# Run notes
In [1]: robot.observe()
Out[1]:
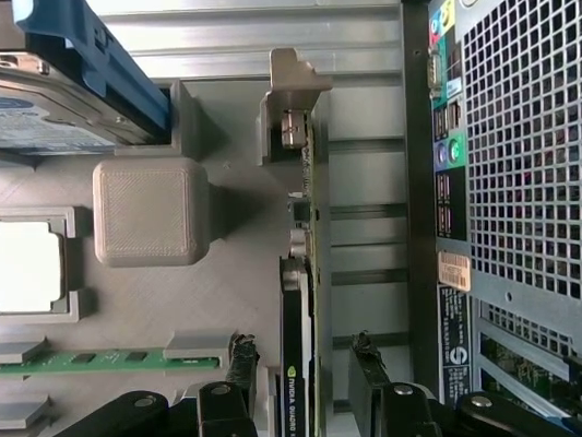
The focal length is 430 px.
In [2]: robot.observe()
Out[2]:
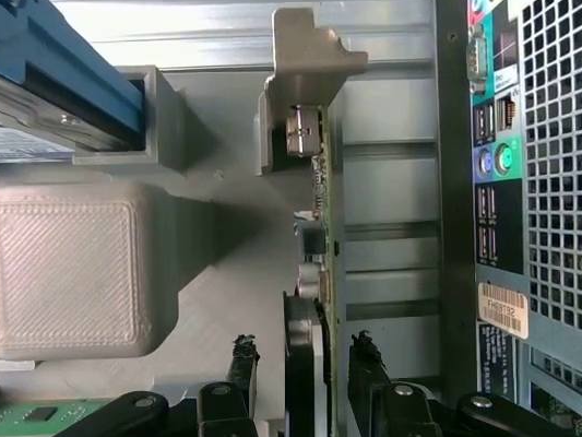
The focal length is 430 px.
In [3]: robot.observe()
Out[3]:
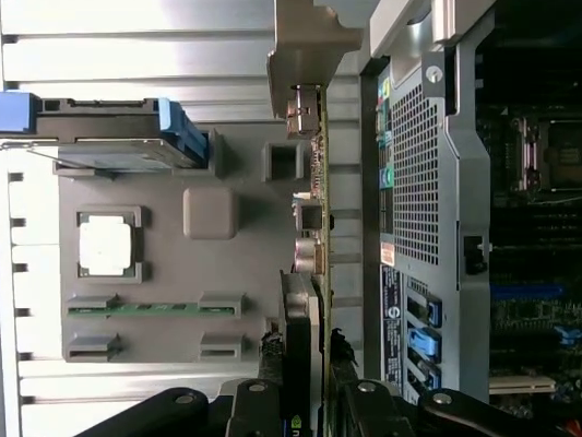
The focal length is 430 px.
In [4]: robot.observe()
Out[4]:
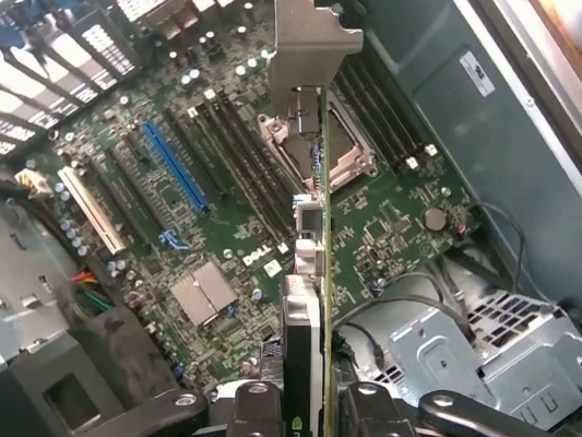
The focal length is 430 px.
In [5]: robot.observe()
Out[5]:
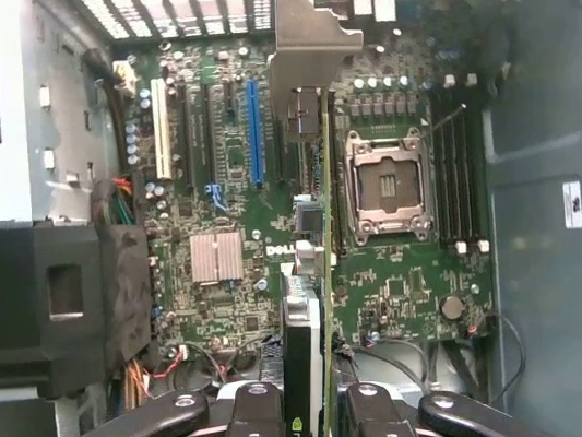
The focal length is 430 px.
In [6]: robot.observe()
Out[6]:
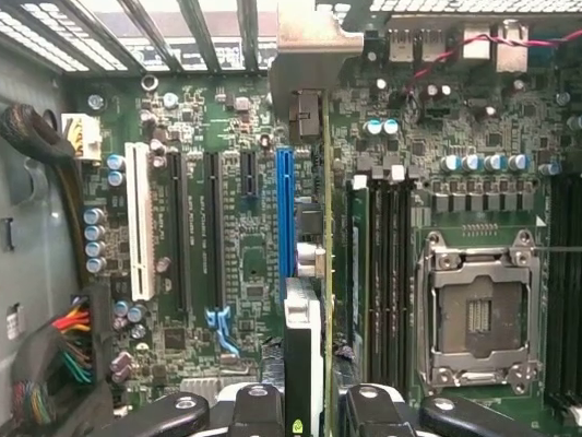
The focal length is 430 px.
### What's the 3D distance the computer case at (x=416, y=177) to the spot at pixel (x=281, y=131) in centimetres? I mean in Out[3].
14.0

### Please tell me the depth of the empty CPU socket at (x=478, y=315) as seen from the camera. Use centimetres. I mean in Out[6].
25.9

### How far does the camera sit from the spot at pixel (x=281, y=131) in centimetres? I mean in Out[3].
37.9

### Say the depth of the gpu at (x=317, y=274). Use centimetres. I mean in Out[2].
13.4

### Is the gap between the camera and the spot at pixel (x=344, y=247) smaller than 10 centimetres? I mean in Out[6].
No

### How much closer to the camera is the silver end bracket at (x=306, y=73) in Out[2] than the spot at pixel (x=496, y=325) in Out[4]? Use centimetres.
26.3

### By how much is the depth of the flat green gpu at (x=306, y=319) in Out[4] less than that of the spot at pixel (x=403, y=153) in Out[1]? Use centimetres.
13.5

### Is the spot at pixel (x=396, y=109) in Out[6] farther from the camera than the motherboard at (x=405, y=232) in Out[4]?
No

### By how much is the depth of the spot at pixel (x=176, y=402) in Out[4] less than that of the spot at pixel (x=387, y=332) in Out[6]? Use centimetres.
15.6

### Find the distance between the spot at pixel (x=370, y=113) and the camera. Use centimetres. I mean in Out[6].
24.9

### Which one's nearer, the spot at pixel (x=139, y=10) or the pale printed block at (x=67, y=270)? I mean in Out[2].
pale printed block at (x=67, y=270)

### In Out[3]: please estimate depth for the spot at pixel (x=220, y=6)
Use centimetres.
37.8

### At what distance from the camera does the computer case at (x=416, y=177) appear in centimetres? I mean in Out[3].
28.5

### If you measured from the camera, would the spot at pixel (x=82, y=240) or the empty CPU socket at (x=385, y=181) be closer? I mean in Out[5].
spot at pixel (x=82, y=240)

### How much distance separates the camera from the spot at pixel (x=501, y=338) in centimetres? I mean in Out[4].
33.0

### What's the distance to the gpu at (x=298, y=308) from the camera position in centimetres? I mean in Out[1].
17.9

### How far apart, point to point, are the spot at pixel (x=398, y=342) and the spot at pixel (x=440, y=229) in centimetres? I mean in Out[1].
7.5

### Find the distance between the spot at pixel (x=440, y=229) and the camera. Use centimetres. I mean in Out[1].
24.0

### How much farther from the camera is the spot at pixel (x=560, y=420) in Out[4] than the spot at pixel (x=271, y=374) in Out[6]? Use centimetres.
18.7

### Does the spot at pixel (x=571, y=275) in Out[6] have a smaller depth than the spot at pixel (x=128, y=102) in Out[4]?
Yes

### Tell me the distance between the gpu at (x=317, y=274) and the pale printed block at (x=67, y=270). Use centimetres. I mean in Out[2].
8.1

